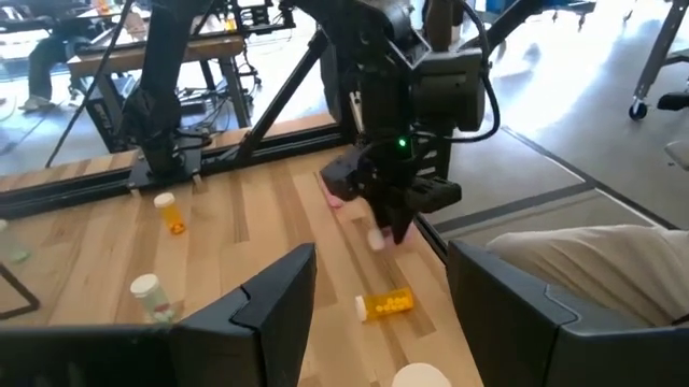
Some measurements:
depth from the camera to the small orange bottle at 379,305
0.386 m
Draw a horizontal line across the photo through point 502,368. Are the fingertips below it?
no
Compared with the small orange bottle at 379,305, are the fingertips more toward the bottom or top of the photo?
top
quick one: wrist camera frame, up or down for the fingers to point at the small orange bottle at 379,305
down
